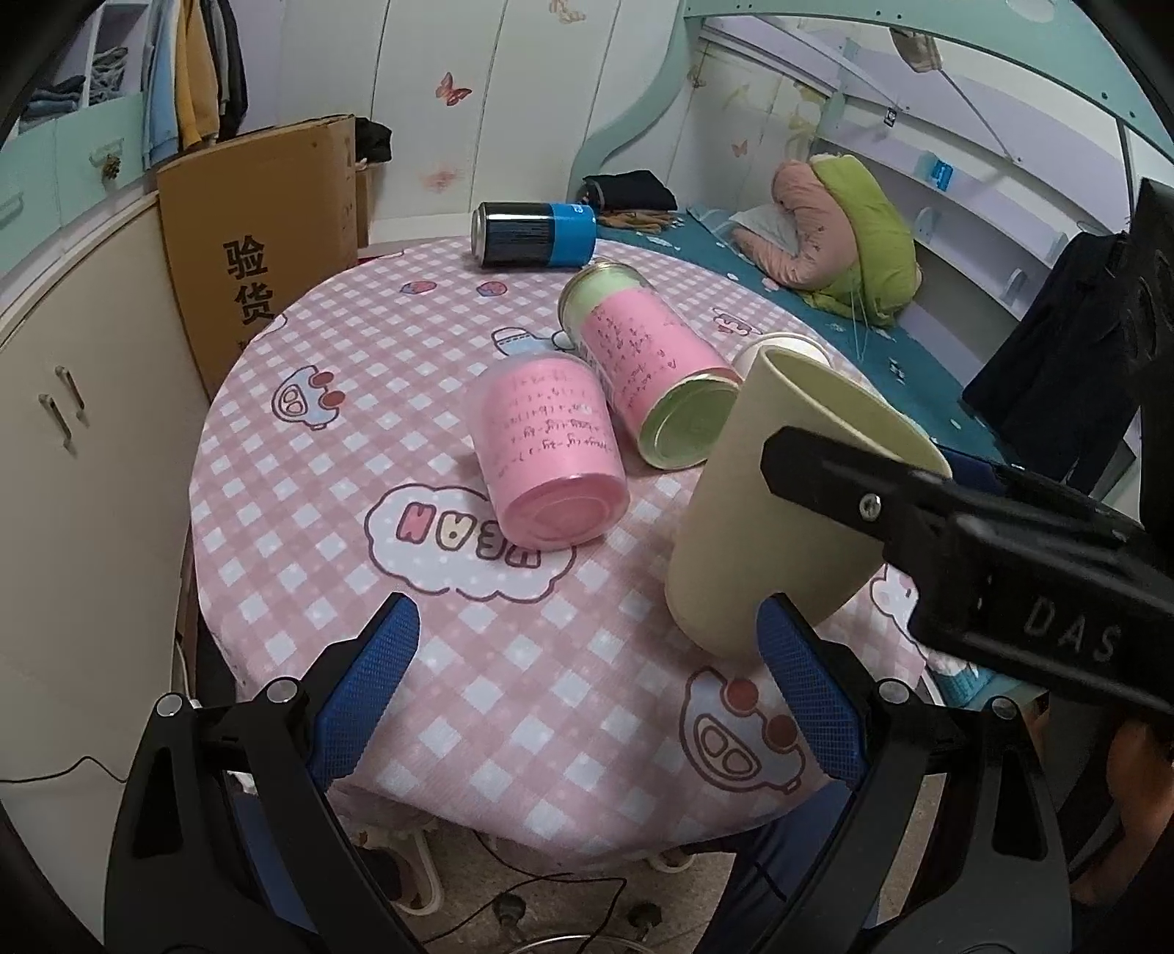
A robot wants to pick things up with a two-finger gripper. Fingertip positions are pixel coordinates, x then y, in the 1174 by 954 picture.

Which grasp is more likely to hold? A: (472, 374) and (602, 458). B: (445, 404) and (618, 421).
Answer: B

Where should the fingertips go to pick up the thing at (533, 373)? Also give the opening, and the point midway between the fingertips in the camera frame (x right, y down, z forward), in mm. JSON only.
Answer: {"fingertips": [[451, 457], [624, 440]], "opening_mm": 81, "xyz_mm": [-21, -11, 202]}

